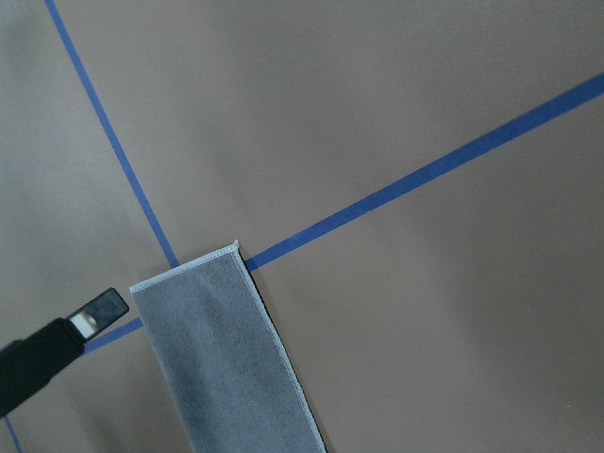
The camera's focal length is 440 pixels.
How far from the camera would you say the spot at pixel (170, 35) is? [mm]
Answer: Roughly 352 mm.
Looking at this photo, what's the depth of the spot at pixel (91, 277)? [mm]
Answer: Somewhere near 446 mm.
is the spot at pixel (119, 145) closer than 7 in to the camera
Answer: No.
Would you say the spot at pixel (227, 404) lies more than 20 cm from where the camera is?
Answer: Yes.
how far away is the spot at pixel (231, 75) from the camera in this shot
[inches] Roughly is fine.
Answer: The depth is 13 in.
